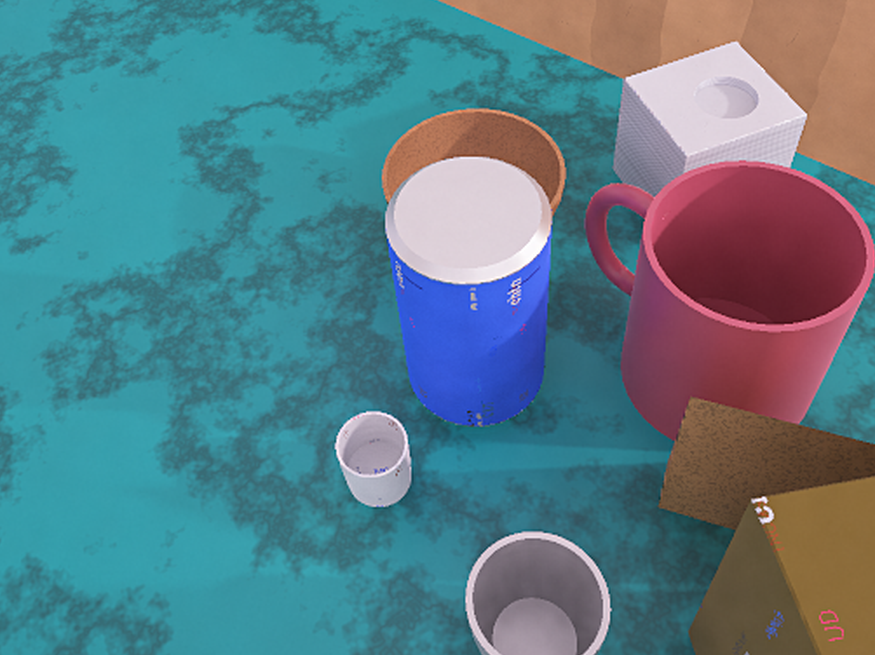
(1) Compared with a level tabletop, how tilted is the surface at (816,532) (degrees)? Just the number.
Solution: 0
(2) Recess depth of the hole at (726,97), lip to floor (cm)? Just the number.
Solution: 0.6
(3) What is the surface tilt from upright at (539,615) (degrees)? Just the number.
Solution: 90
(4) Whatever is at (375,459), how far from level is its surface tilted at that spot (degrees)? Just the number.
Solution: 0
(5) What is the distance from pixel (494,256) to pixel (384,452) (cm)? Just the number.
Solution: 12.8
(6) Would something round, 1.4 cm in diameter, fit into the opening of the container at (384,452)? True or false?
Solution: True
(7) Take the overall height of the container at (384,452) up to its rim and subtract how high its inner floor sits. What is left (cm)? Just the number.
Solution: 2.5
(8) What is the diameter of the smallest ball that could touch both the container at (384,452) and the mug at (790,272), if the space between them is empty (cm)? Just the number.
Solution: 10.8
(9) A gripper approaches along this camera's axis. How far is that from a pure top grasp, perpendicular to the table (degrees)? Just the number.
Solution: 34
